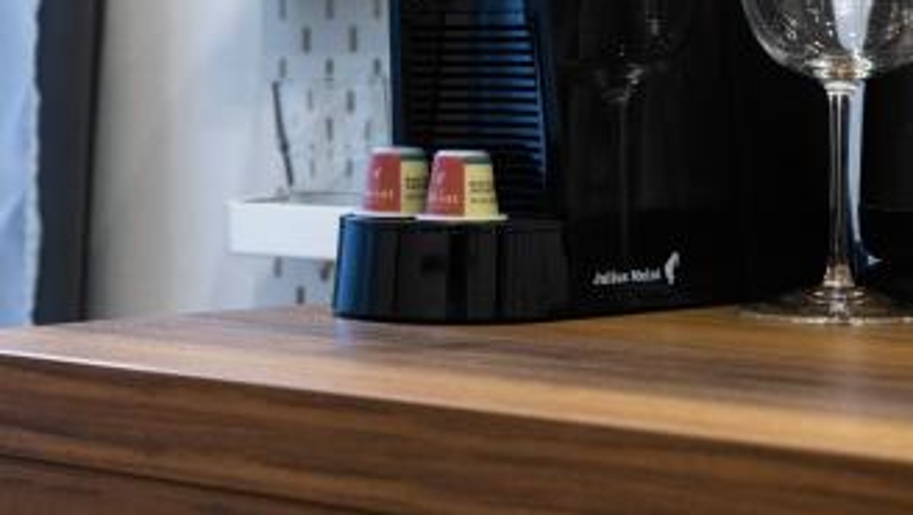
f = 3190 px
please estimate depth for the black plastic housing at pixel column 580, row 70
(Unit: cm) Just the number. 133.1
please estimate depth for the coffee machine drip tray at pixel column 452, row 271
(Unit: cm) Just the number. 129.2
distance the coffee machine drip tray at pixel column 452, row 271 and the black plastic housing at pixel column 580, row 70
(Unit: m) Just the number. 0.103
